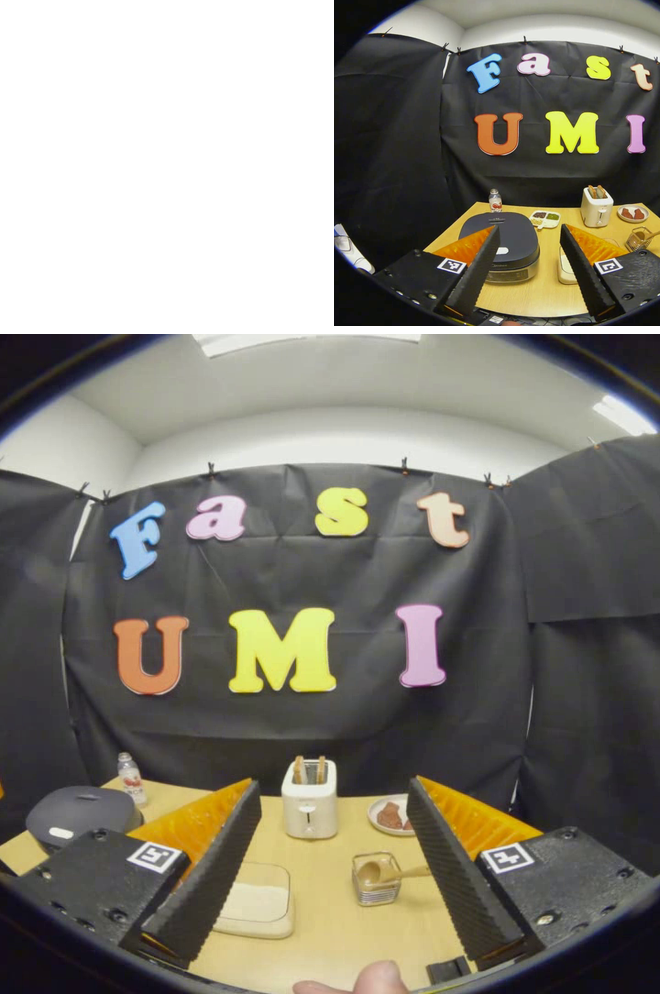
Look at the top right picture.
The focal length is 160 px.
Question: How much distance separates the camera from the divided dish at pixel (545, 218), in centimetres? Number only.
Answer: 70.3

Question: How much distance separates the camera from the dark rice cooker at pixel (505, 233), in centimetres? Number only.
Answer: 35.1

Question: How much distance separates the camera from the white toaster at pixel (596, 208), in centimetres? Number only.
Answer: 51.9

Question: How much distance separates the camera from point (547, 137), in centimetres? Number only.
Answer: 89.0

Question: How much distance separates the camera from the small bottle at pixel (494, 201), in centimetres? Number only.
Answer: 71.2

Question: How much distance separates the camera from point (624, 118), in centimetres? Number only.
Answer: 67.3

